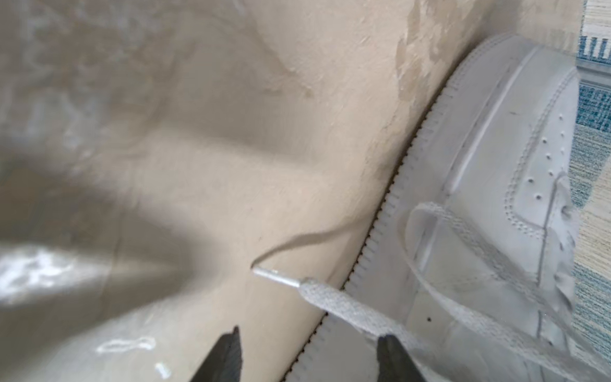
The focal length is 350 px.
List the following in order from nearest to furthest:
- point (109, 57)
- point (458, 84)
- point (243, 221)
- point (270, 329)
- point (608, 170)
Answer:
point (109, 57) → point (243, 221) → point (270, 329) → point (458, 84) → point (608, 170)

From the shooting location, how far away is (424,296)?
6.09 inches

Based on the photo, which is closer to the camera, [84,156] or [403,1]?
[84,156]

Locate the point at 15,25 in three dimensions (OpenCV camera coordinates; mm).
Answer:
(-44, -23, 51)

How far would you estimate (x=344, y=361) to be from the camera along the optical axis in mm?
169

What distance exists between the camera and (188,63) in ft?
0.24

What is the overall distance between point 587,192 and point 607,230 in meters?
0.06

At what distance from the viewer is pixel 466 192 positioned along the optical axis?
15.8cm

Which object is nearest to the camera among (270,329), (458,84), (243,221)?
(243,221)

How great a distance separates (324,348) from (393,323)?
51mm

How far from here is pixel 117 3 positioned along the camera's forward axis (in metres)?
0.06

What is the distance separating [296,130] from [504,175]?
0.339ft

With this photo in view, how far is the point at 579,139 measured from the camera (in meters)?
0.62

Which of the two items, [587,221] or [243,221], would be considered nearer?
[243,221]

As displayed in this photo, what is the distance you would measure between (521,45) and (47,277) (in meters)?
0.21

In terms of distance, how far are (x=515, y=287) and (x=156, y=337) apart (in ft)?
0.45

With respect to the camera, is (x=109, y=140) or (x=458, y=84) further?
(x=458, y=84)

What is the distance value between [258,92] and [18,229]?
0.184ft

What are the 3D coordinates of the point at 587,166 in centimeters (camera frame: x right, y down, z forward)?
(50.2, -4.2, 61.6)

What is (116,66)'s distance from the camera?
0.06 meters

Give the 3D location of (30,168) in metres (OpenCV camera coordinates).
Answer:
(-0.048, -0.004, 0.061)

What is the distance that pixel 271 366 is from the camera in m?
0.17

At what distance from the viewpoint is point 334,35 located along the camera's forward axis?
0.10 metres
